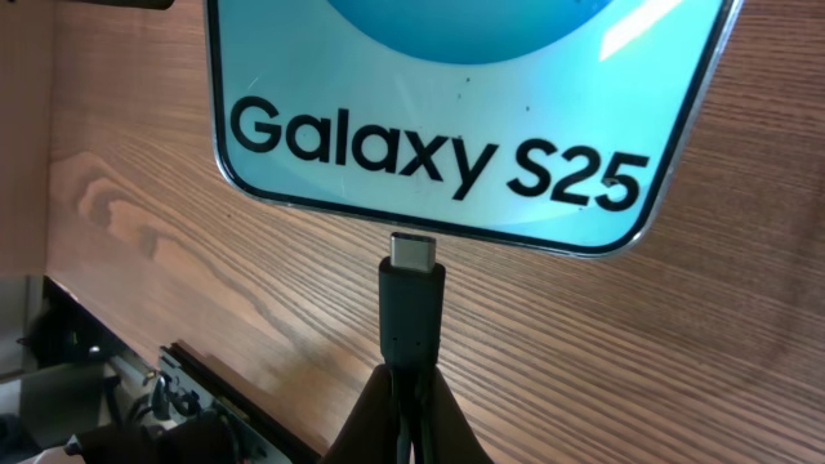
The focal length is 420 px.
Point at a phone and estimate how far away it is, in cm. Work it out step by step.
Location: (468, 117)
Edge pixels: (214, 128), (689, 128)
Size in pixels = 689 - 214 = 475 px
Real size ≈ 7.0 cm
Depth = focal length · real size / size in pixels = 420 · 7.0 / 475 = 6.2 cm
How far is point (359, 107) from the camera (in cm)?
6.2
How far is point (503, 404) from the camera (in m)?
0.294
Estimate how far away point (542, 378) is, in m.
0.278
